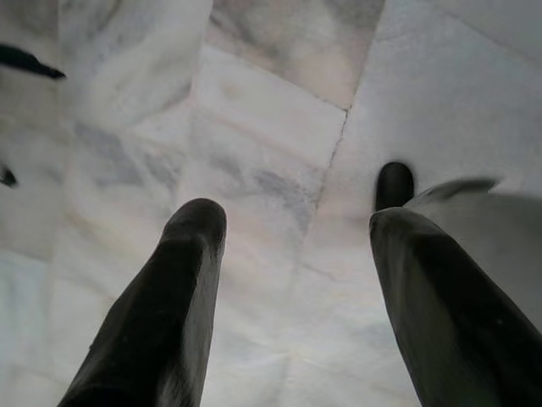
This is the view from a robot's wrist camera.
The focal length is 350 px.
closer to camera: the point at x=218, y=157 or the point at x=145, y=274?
Should be the point at x=145, y=274.
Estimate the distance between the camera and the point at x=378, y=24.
Somewhere near 59 cm.
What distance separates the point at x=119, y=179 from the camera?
Roughly 73 cm.
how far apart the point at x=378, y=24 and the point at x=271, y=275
~49 cm
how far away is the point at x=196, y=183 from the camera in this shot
Around 69 cm.
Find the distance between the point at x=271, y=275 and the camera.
Estimated at 68 cm.
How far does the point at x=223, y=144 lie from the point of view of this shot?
I'd say 66 cm.
